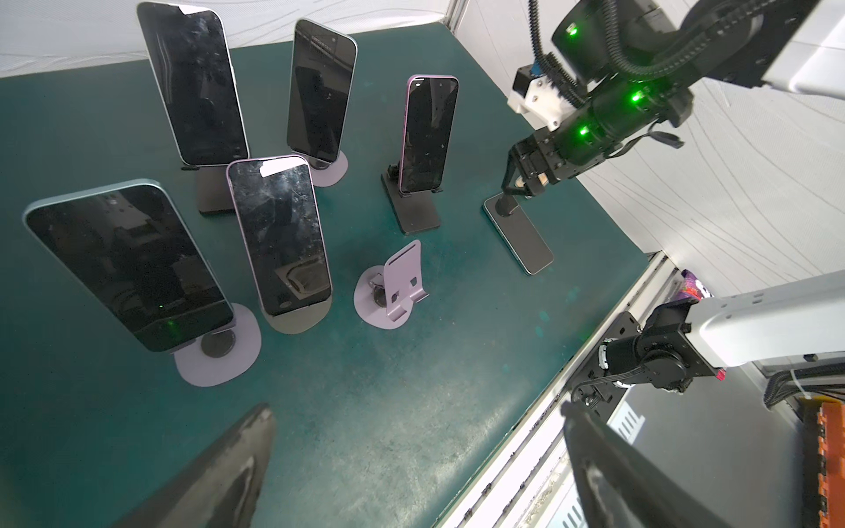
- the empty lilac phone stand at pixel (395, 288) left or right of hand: left
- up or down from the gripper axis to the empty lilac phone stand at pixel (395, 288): down
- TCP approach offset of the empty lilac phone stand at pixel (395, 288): 9 in
